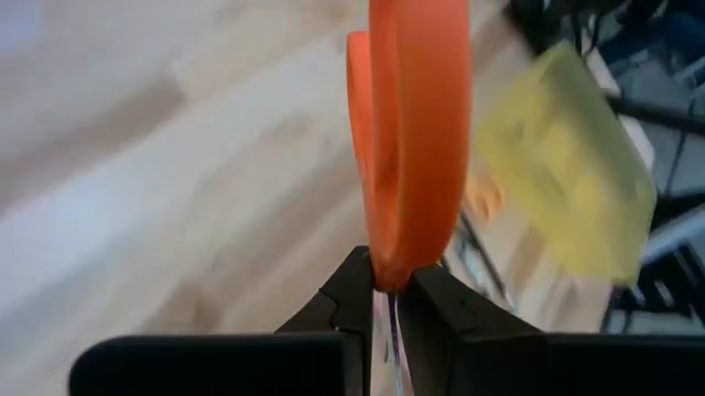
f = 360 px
Q: How far into the scene is the spot at (662, 369), counting from the camera?
A: around 3.6 centimeters
Q: Is it the case that the spot at (295, 72) lies farther from the camera than the spot at (177, 45)? Yes or no?
A: yes
Q: From this vantage point, how far off is the spot at (664, 267)?
A: around 62.6 centimeters
